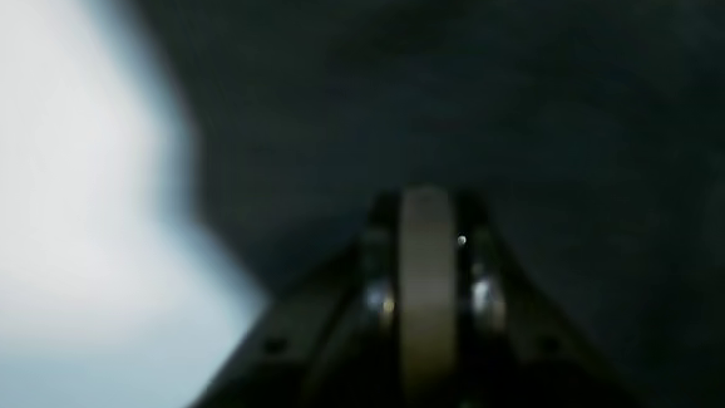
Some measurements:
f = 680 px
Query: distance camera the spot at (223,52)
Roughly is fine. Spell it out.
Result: one hundred forty-nine millimetres
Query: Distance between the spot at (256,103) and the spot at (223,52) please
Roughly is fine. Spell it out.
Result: twelve millimetres
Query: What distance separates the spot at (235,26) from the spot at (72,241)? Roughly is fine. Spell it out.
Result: fifty-nine millimetres
